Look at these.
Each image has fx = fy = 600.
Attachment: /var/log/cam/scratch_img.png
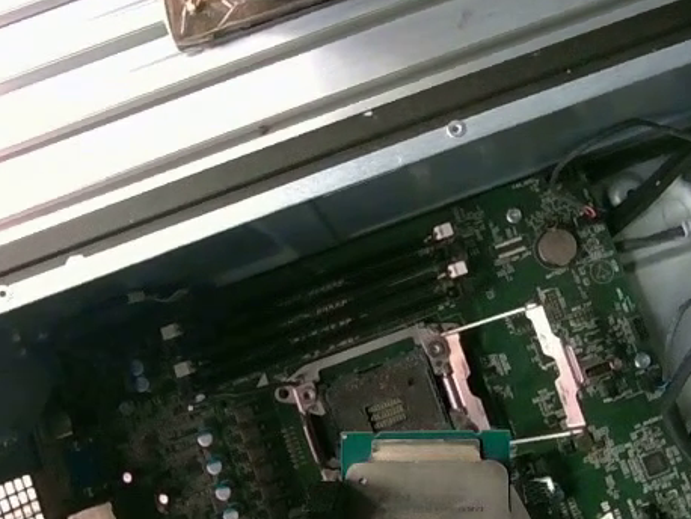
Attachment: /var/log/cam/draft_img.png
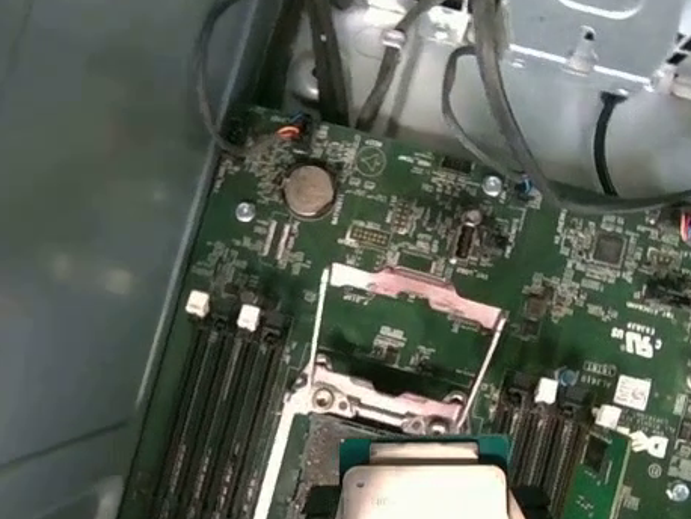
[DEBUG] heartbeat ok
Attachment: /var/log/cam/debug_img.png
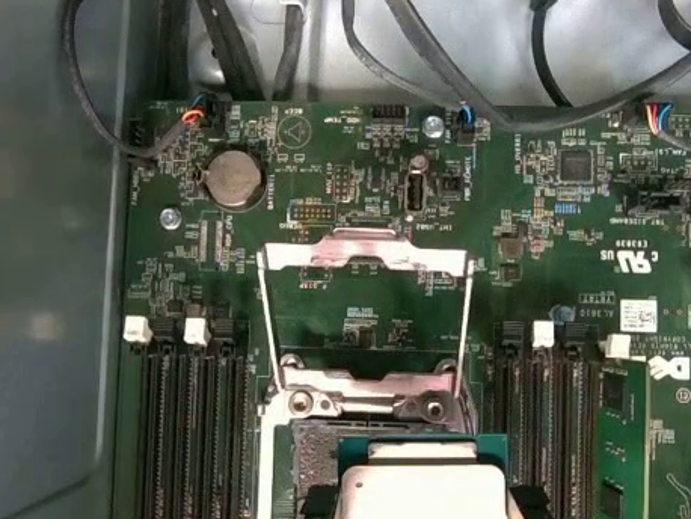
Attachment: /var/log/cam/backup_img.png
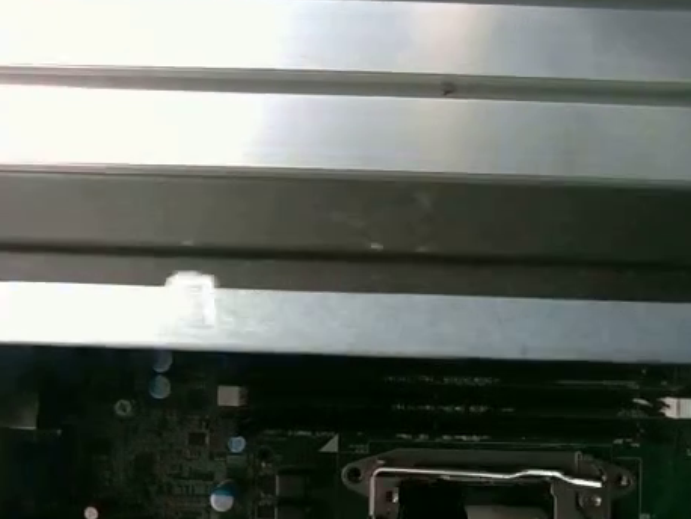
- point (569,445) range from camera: 20 centimeters
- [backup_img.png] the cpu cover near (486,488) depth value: 20 centimeters
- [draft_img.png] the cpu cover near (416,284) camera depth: 24 centimeters
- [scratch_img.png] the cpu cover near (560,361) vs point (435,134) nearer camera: Point (435,134)
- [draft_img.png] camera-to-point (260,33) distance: 26 centimeters
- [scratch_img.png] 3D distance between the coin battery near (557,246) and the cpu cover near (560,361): 7 centimeters
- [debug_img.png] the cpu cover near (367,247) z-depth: 21 centimeters
